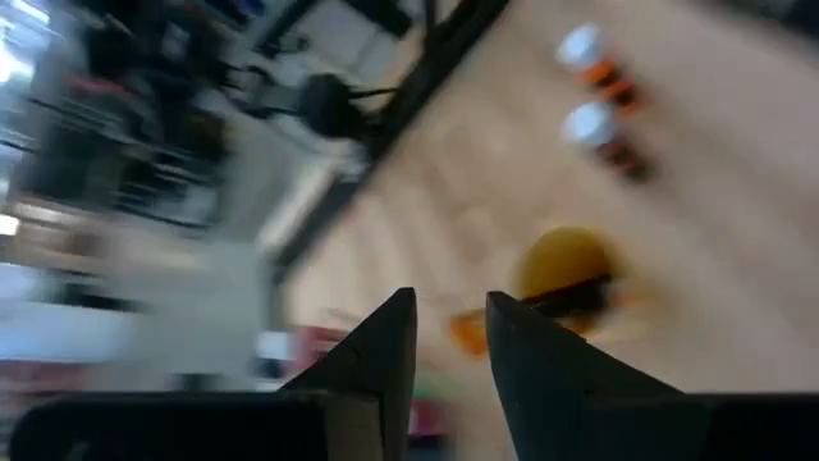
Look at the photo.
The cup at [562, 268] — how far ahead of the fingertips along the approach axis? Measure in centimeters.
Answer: 19.1 cm
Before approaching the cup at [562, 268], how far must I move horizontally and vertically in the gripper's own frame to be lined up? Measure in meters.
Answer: right 0.103 m; down 0.076 m
